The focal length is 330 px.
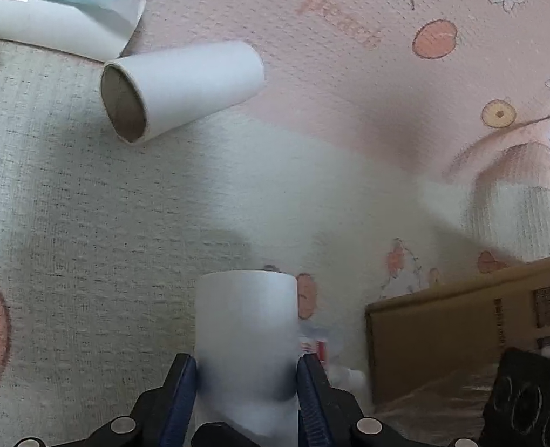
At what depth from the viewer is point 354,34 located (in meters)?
0.268

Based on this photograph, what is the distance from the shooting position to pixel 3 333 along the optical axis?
9.6cm

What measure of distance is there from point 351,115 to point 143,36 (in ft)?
0.752

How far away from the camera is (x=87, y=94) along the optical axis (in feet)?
0.483

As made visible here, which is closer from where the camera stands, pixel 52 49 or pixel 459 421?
pixel 52 49

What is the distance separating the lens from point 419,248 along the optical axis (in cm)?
41.9

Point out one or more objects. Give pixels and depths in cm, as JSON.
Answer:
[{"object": "white paper tube", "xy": [243, 345], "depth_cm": 11.1}, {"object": "patterned mat", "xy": [43, 221], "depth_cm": 12.1}, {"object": "cardboard box", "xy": [475, 329], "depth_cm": 21.0}]

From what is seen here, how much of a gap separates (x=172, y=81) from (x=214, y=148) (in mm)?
71

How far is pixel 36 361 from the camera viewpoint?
103 mm

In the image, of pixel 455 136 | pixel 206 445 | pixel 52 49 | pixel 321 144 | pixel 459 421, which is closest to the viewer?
pixel 206 445

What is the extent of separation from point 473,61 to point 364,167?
0.715 feet

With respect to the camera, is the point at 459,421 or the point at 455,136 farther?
the point at 455,136

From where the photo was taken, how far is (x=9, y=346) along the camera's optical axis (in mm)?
96

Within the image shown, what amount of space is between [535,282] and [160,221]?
0.254m

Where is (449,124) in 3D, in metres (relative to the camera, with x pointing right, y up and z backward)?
(0.252, 0.152, -0.422)

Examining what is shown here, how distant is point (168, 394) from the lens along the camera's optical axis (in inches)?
3.29

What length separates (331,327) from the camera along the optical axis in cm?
25.1

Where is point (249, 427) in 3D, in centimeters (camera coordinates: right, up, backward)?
(-0.9, -7.2, -10.1)
